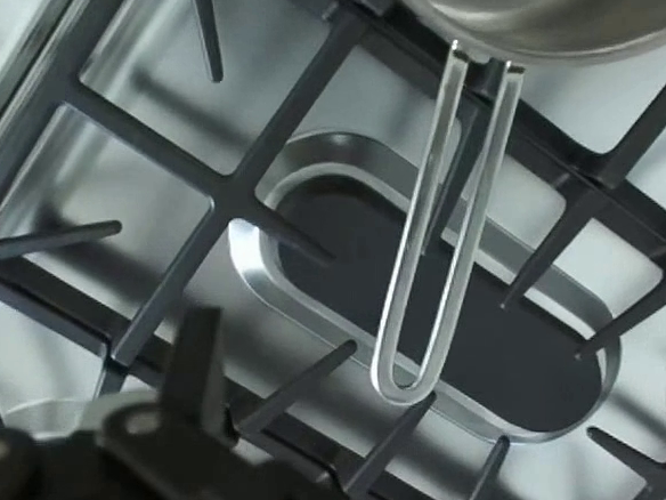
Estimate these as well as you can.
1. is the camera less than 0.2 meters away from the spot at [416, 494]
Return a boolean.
false
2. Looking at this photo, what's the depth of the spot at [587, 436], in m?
0.538 meters
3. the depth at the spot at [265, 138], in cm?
40.3 centimeters
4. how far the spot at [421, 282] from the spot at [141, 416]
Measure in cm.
36.2 centimeters
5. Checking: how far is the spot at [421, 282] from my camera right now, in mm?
468 millimeters
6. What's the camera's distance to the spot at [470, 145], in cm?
41.7 centimeters
